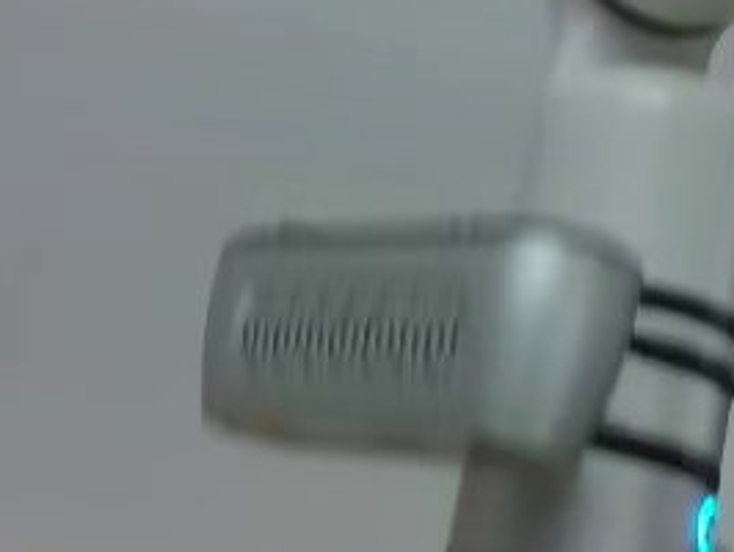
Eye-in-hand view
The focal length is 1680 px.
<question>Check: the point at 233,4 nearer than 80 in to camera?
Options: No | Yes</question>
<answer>Yes</answer>
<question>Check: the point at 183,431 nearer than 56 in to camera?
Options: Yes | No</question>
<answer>Yes</answer>
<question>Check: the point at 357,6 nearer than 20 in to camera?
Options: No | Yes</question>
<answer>No</answer>
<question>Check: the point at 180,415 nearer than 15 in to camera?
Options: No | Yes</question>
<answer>No</answer>
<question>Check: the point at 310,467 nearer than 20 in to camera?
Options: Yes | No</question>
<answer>No</answer>
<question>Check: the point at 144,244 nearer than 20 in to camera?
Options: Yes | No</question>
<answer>No</answer>
